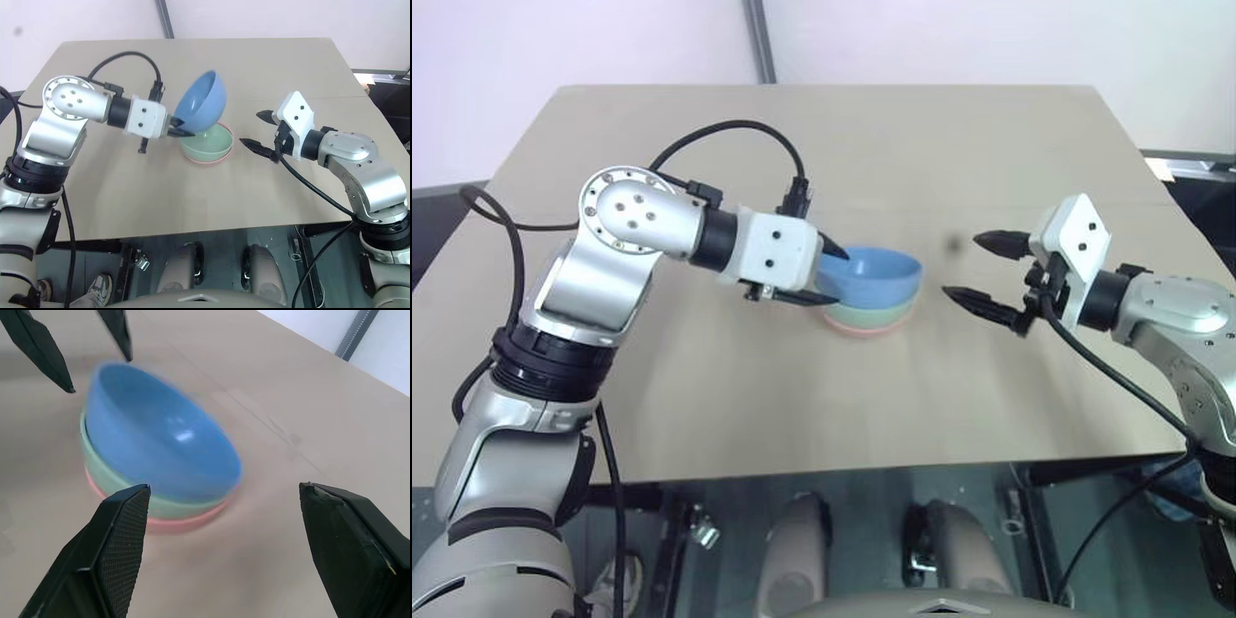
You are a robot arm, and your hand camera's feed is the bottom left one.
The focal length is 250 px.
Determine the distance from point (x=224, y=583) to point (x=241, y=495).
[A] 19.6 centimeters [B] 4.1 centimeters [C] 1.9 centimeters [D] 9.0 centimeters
D

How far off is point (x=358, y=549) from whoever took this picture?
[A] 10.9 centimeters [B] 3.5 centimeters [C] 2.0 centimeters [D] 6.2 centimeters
D

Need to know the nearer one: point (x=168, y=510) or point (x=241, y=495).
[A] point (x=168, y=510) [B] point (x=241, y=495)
A

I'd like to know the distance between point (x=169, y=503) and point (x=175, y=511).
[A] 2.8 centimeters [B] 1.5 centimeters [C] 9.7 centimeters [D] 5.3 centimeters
B

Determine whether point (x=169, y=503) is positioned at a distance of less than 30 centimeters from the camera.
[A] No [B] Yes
B

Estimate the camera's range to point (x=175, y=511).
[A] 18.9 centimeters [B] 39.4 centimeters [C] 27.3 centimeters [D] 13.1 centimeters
A

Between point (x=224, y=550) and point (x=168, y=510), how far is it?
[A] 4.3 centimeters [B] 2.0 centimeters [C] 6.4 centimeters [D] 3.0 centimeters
C

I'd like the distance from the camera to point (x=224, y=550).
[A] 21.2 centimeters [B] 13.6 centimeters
A

